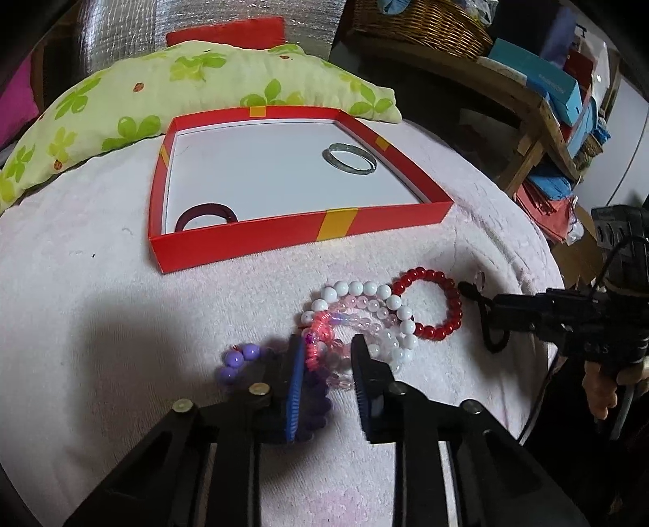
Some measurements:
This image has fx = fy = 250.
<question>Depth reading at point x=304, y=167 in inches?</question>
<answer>9.7 in</answer>
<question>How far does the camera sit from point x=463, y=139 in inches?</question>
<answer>27.9 in</answer>
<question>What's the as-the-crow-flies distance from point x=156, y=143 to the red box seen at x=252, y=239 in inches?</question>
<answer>10.8 in</answer>
